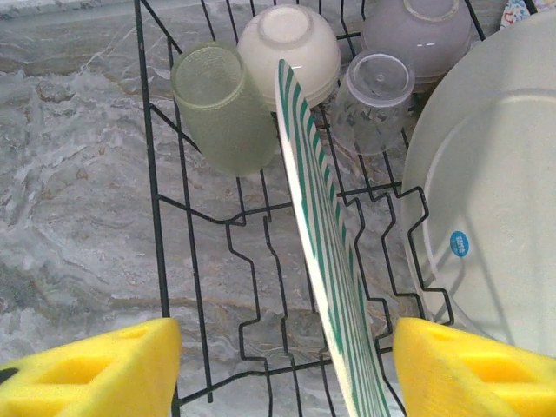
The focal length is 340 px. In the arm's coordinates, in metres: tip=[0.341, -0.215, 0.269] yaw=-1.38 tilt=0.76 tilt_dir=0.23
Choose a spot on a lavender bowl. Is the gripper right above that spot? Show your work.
Lavender bowl: at (417, 36)
Where the gripper would land: (296, 325)
Gap right in the picture: about 0.114 m
Gap up in the picture: about 0.252 m
Picture right, in the arm's axes = (cos(yaw), sin(yaw)) = (cos(-1.38), sin(-1.38)) = (0.190, -0.982)
Picture up, in the arm's axes = (-sin(yaw), cos(yaw)) = (0.982, 0.190)
Move = gap right * picture right + gap up * picture up = 0.114 * (0.190, -0.982) + 0.252 * (0.982, 0.190) = (0.269, -0.064) m
Goal = tip + move = (0.341, -0.215) + (0.269, -0.064) = (0.610, -0.279) m
Distance to move = sqrt(0.269^2 + (-0.064)^2) = 0.277 m
Lined up (within 0.02 m)? 0.277 >= 0.02, so no
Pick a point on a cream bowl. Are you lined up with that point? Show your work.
Cream bowl: at (291, 48)
Where the gripper would land: (296, 325)
Gap right in the picture: about -0.001 m
Gap up in the picture: about 0.246 m
Picture right, in the arm's axes = (cos(yaw), sin(yaw)) = (cos(-1.38), sin(-1.38)) = (0.190, -0.982)
Picture up, in the arm's axes = (-sin(yaw), cos(yaw)) = (0.982, 0.190)
Move = gap right * picture right + gap up * picture up = -0.001 * (0.190, -0.982) + 0.246 * (0.982, 0.190) = (0.241, 0.048) m
Goal = tip + move = (0.341, -0.215) + (0.241, 0.048) = (0.582, -0.167) m
Distance to move = sqrt(0.241^2 + 0.048^2) = 0.246 m
Lined up (within 0.02 m)? 0.246 >= 0.02, so no
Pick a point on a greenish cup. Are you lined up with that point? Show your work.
Greenish cup: at (221, 108)
Where the gripper would land: (296, 325)
Gap right in the picture: about -0.051 m
Gap up in the picture: about 0.152 m
Picture right, in the arm's axes = (cos(yaw), sin(yaw)) = (cos(-1.38), sin(-1.38)) = (0.190, -0.982)
Picture up, in the arm's axes = (-sin(yaw), cos(yaw)) = (0.982, 0.190)
Move = gap right * picture right + gap up * picture up = -0.051 * (0.190, -0.982) + 0.152 * (0.982, 0.190) = (0.140, 0.079) m
Goal = tip + move = (0.341, -0.215) + (0.140, 0.079) = (0.481, -0.136) m
Distance to move = sqrt(0.140^2 + 0.079^2) = 0.161 m
Lined up (within 0.02 m)? 0.161 >= 0.02, so no
